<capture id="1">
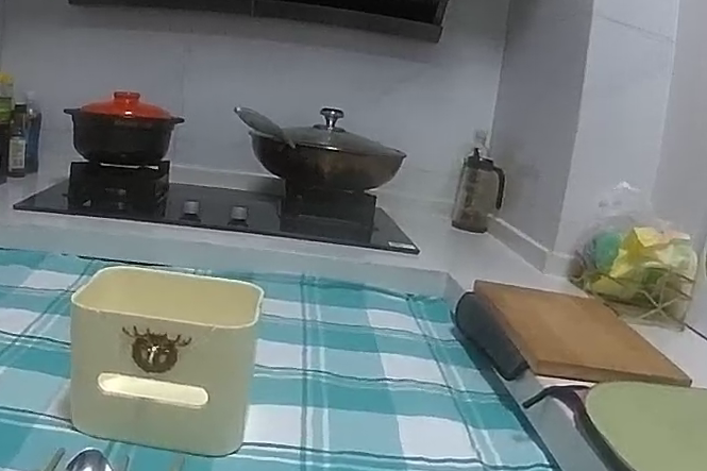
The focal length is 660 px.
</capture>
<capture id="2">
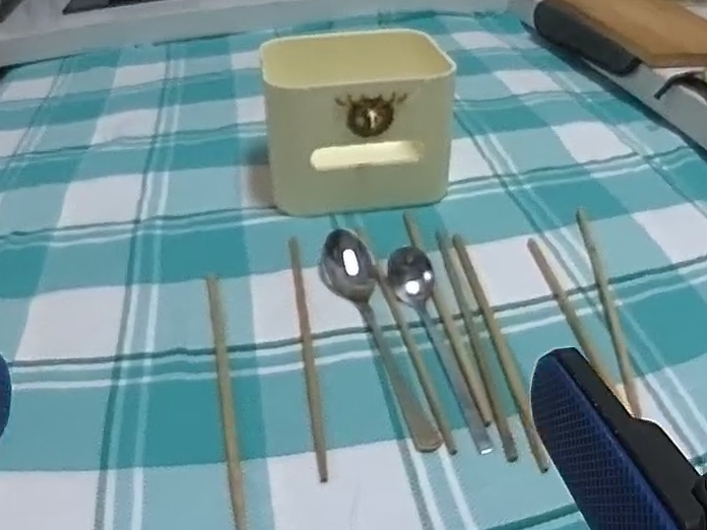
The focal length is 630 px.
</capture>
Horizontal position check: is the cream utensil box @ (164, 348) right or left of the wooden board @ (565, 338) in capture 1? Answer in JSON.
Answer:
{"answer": "left"}
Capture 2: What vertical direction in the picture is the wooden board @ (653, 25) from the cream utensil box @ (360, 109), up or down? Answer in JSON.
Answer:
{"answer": "up"}
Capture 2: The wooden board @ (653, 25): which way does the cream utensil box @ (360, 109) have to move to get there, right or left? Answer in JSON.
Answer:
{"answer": "right"}
